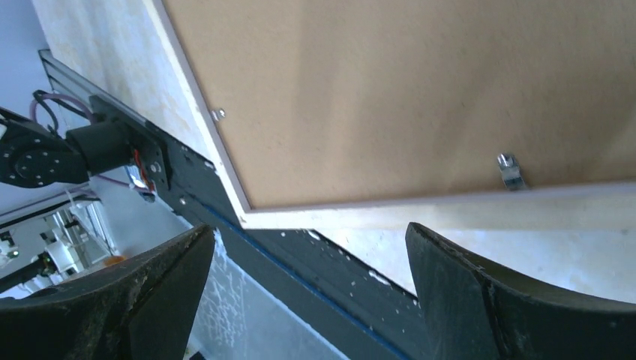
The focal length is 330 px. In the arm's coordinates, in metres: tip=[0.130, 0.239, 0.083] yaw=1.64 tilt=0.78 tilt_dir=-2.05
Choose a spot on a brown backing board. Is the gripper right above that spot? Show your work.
Brown backing board: pixel (378, 93)
Spot straight below the gripper: (384, 175)
Offset right in the picture ≈ -0.010 m
Offset up in the picture ≈ 0.048 m
Picture right, in the arm's axes = (cos(yaw), sin(yaw)) = (cos(1.64), sin(1.64)) = (-0.069, 0.998)
Picture up, in the arm's axes = (-sin(yaw), cos(yaw)) = (-0.998, -0.069)
Move = offset right * picture right + offset up * picture up = -0.010 * (-0.069, 0.998) + 0.048 * (-0.998, -0.069) = (-0.047, -0.013) m
Goal = tip + move = (0.130, 0.239) + (-0.047, -0.013) = (0.083, 0.226) m
Distance to move = sqrt((-0.047)^2 + (-0.013)^2) = 0.049 m
Lined up (within 0.02 m)? 0.049 >= 0.02, so no
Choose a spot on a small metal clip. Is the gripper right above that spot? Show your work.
Small metal clip: pixel (508, 165)
Spot straight below the gripper: (384, 175)
Offset right in the picture ≈ 0.062 m
Offset up in the picture ≈ 0.027 m
Picture right, in the arm's axes = (cos(yaw), sin(yaw)) = (cos(1.64), sin(1.64)) = (-0.069, 0.998)
Picture up, in the arm's axes = (-sin(yaw), cos(yaw)) = (-0.998, -0.069)
Move = offset right * picture right + offset up * picture up = 0.062 * (-0.069, 0.998) + 0.027 * (-0.998, -0.069) = (-0.031, 0.060) m
Goal = tip + move = (0.130, 0.239) + (-0.031, 0.060) = (0.099, 0.299) m
Distance to move = sqrt((-0.031)^2 + 0.060^2) = 0.068 m
Lined up (within 0.02 m)? 0.068 >= 0.02, so no
